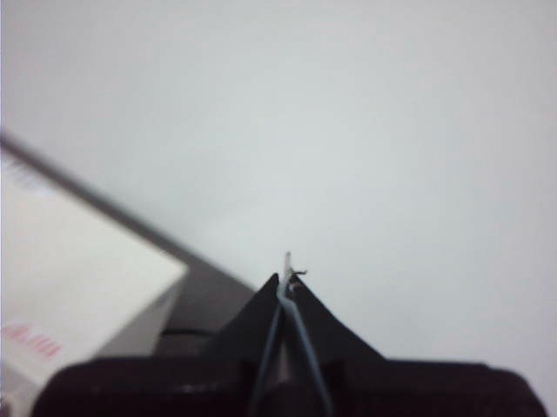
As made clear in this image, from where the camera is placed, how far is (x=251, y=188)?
0.774 meters

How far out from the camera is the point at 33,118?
34.73 inches

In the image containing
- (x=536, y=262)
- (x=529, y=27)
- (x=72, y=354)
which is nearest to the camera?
(x=72, y=354)

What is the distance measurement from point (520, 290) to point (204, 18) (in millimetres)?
732

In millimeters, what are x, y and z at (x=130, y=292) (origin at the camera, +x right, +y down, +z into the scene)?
(-160, 88, 406)

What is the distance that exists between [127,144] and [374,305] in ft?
1.986

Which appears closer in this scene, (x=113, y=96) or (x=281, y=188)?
(x=281, y=188)

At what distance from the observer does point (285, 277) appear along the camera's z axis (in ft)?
0.400

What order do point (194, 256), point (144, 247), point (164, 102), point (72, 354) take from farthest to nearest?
1. point (194, 256)
2. point (164, 102)
3. point (144, 247)
4. point (72, 354)

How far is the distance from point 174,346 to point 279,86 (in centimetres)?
47.5

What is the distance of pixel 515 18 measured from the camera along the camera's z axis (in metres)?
0.575

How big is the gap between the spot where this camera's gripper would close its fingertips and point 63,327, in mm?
295

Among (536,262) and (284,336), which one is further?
(536,262)

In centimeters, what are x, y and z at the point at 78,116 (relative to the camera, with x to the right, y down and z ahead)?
(-44.2, -19.4, 84.4)

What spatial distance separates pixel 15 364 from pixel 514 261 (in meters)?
0.703

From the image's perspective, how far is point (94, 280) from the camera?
15.71 inches

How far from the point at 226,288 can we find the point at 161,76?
17.31 inches

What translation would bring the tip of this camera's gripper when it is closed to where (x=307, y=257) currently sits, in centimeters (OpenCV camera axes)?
(4.4, 7.5, 64.8)

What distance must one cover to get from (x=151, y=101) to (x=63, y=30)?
232 millimetres

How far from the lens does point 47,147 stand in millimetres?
895

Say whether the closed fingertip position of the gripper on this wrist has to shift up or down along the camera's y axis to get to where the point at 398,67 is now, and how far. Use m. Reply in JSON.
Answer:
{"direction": "up", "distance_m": 0.253}

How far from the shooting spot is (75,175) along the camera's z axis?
89.3cm

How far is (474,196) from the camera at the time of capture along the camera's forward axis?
0.658 m

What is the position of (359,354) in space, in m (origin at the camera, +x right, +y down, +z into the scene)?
(0.015, 0.030, 0.081)

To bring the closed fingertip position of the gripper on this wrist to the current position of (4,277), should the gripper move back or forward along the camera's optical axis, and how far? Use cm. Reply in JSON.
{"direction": "forward", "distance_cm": 22.4}

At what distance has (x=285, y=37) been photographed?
0.674m

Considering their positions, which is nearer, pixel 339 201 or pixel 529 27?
pixel 529 27
